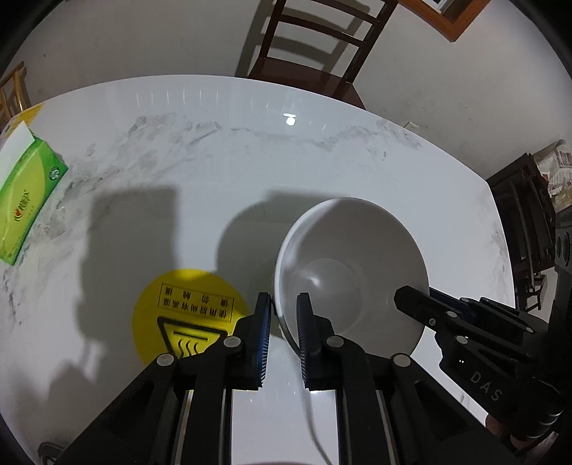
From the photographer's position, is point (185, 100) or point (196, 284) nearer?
point (196, 284)

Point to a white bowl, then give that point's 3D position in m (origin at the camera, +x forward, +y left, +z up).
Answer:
(350,272), at (0.172, -0.054, -0.024)

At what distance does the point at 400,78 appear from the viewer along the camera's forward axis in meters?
0.661

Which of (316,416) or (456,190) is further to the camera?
(456,190)

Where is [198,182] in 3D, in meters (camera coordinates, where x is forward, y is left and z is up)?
(0.183, 0.078, 0.055)

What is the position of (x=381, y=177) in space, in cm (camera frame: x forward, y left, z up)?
(25.1, -12.2, 8.3)

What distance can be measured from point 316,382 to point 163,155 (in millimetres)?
222

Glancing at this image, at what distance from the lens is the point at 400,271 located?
0.149 meters

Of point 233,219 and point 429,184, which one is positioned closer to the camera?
point 233,219

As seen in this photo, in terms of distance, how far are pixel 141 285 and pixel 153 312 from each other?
0.075 feet

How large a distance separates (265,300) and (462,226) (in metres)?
0.365

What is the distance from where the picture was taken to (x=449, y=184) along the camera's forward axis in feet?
1.029

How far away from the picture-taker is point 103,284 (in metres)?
0.133

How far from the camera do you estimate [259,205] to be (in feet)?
0.631

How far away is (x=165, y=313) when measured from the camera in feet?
0.470

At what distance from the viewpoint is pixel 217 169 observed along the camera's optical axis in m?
0.193

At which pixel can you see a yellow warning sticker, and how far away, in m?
(186,315), 0.148 m

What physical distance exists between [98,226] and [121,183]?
0.151 feet

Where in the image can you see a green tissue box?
(27,200)

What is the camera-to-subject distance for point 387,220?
14.0 cm
